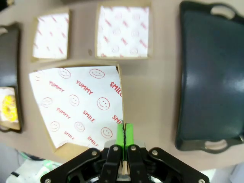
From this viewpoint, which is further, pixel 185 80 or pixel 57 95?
pixel 185 80

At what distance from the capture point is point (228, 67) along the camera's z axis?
0.973ft

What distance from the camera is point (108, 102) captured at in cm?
14.9

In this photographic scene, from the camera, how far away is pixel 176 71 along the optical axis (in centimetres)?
31.6

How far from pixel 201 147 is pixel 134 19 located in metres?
0.375

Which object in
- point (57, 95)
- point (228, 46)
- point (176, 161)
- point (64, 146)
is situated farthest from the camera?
point (228, 46)

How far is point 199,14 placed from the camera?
0.282 meters

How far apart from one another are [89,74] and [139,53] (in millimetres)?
202

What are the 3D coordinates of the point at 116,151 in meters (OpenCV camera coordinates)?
(-0.005, 0.044, 0.101)

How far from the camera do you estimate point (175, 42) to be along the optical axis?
30.2 cm

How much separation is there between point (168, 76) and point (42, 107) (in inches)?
10.83

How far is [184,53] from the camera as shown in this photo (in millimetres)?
299

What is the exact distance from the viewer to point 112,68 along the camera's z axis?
138mm

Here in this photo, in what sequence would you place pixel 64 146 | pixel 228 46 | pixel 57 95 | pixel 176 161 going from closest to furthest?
pixel 176 161
pixel 57 95
pixel 64 146
pixel 228 46

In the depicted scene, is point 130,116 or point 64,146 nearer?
point 64,146

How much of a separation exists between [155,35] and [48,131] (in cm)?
29.8

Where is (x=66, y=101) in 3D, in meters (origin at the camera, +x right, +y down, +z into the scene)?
(-0.066, 0.008, 0.149)

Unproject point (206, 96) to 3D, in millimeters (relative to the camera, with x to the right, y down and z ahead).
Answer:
(214, 5, 315)

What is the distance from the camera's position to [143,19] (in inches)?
11.58

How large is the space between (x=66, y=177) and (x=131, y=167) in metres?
0.044

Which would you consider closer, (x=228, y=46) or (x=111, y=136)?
(x=111, y=136)

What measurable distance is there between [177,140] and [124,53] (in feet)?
0.831

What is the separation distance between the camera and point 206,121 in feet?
1.065
